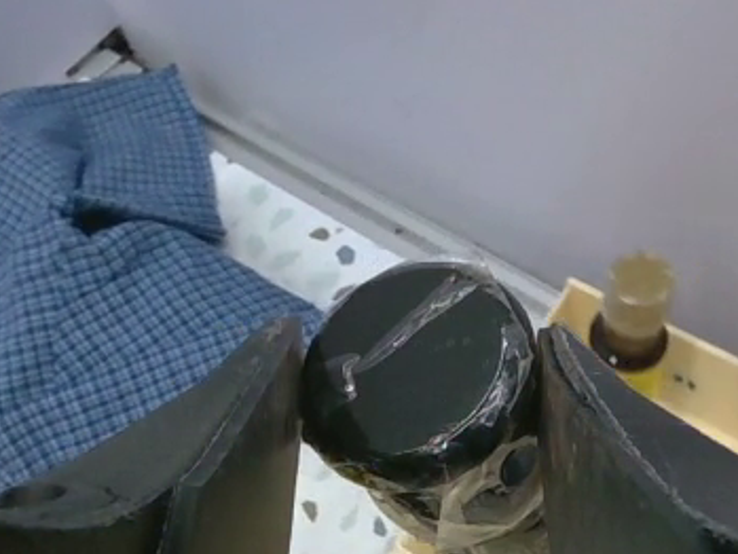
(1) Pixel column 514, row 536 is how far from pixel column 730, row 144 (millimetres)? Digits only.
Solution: 272
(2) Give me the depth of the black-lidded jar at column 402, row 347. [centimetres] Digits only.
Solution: 14.1
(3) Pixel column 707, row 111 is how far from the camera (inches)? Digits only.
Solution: 14.5
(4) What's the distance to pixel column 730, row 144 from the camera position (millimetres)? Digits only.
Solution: 374
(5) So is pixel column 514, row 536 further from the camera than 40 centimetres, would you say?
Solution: nope
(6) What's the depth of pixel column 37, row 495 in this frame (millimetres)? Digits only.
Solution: 78
